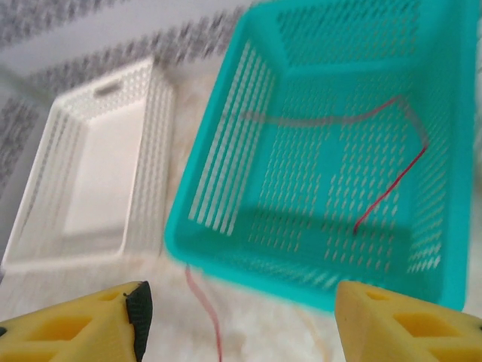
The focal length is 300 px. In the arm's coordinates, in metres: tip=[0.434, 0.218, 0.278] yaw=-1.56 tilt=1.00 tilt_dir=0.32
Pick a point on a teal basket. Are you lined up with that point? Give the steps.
Teal basket: pixel (273, 196)
Where the gripper would land if it went straight down: (350, 322)
Gap right in the image ≈ -0.070 m
Gap up in the image ≈ 0.153 m
Image right, in the arm's axes = (cos(yaw), sin(yaw)) = (cos(-1.56), sin(-1.56)) = (0.011, -1.000)
Image up, in the arm's axes = (-sin(yaw), cos(yaw)) = (1.000, 0.011)
Move = gap right · image right + gap up · image up = -0.070 · (0.011, -1.000) + 0.153 · (1.000, 0.011) = (0.152, 0.072) m
Goal = tip + move = (0.434, 0.218) + (0.152, 0.072) = (0.586, 0.290) m
Distance to move = √(0.152² + 0.072²) = 0.168 m
Lined up (within 0.02 m)? 0.168 ≥ 0.02, so no
